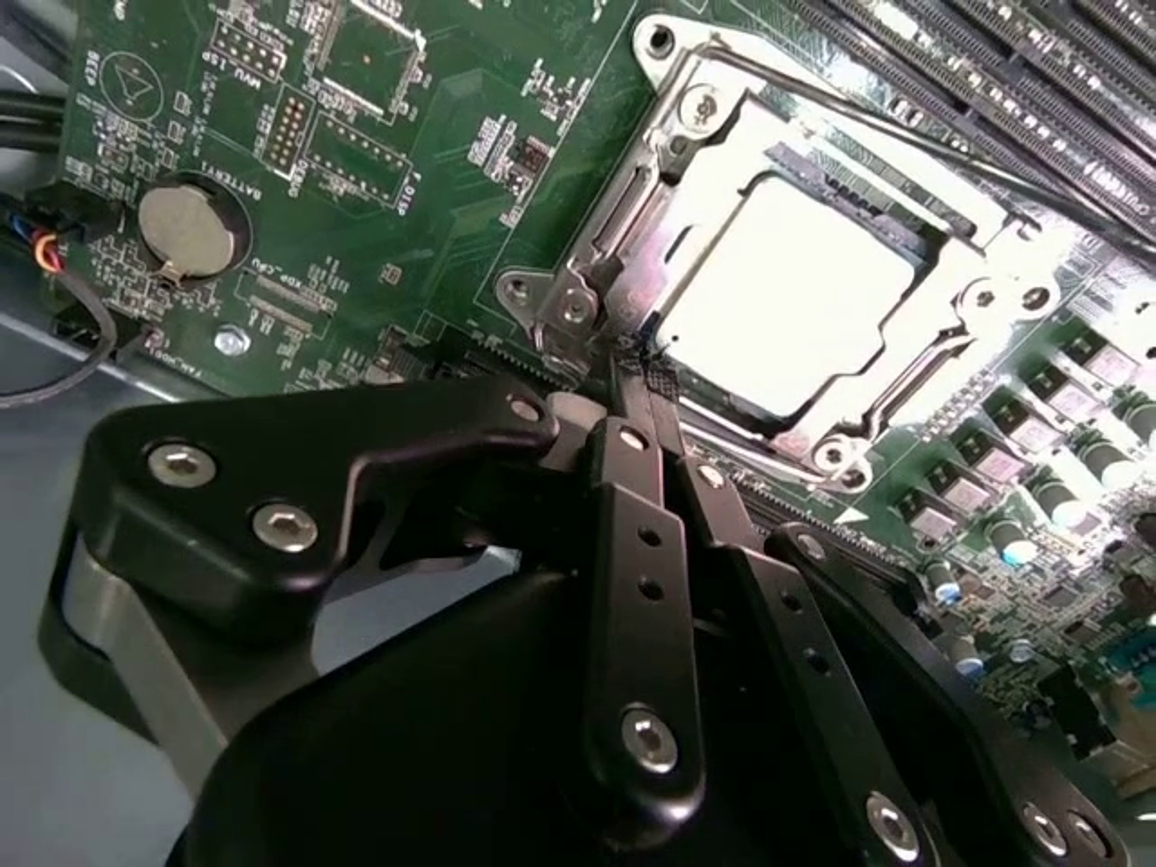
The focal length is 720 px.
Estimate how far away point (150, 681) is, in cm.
6.8
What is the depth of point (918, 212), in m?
0.134
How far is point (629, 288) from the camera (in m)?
0.147
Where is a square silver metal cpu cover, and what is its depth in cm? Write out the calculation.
Position in the image: (788, 298)
Opposite edges: (733, 392), (848, 219)
Span in the image = sqrt((848 - 733)**2 + (392 - 219)**2) = 208 px
True span ~ 4.2 cm
Distance = focal length * true span / span in the image = 720 * 4.2 / 208 = 14.5 cm
